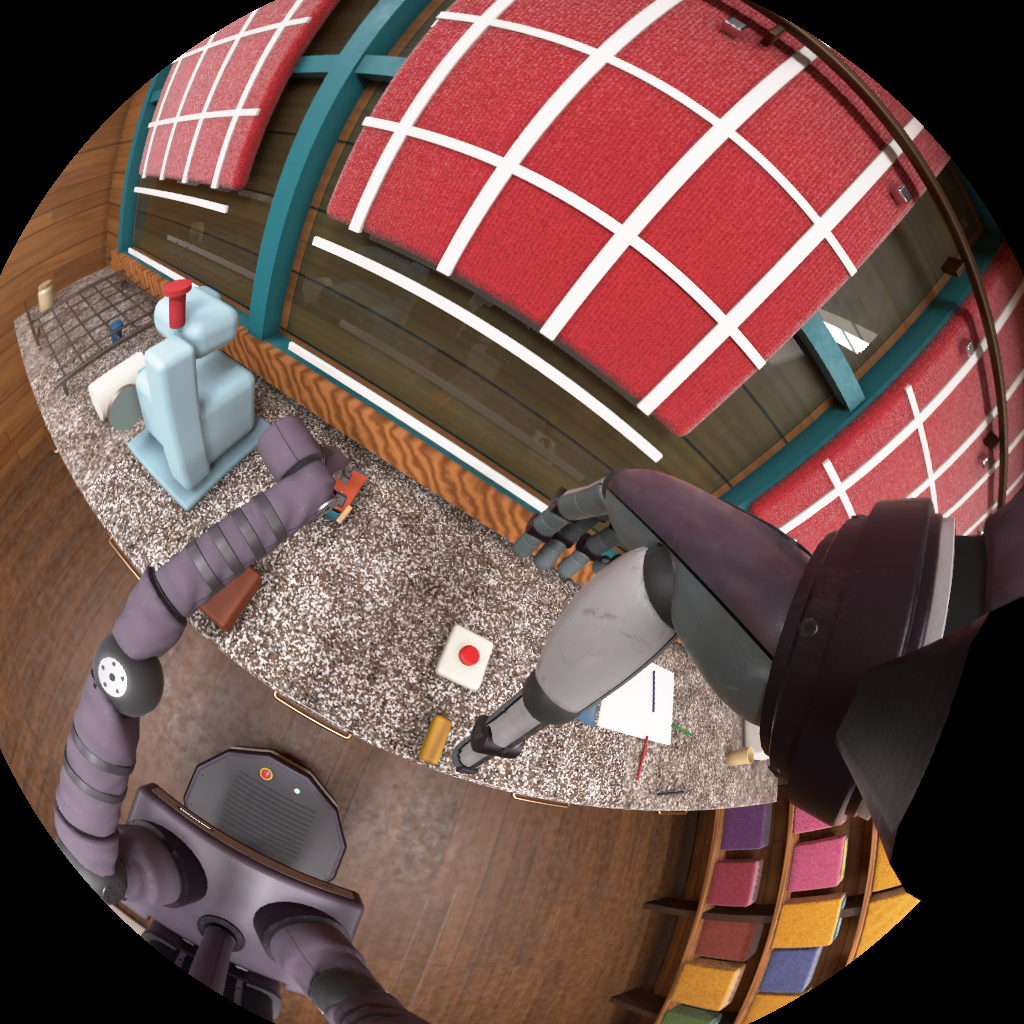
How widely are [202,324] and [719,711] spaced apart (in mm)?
1852

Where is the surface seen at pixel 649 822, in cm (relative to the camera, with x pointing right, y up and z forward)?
(91.2, -205.9, 145.1)

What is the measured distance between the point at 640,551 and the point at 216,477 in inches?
32.84

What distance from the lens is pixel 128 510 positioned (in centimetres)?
39.1

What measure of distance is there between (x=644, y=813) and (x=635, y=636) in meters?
2.54

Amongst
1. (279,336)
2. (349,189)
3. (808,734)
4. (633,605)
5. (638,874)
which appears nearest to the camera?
(808,734)

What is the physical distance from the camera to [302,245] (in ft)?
1.76

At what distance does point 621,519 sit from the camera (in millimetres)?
104

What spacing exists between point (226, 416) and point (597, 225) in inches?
30.38

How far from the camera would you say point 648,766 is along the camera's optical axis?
729 mm

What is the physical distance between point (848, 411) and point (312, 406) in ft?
4.17

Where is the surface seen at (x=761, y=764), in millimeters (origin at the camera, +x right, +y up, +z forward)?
(1159, -1173, 960)

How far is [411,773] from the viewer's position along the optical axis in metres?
1.14

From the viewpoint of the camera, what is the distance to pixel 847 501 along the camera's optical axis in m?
0.51

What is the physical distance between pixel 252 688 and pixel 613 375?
165.1 cm

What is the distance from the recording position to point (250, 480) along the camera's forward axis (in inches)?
24.24

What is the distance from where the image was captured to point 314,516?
384 millimetres

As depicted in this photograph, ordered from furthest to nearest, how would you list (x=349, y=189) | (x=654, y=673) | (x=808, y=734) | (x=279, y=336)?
(x=654, y=673)
(x=279, y=336)
(x=349, y=189)
(x=808, y=734)

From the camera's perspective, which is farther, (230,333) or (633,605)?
(230,333)

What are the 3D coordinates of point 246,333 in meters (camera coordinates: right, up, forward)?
(-0.742, 0.499, 0.652)

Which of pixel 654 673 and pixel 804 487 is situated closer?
pixel 804 487

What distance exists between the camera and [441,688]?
24.35 inches

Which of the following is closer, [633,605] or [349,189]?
[633,605]
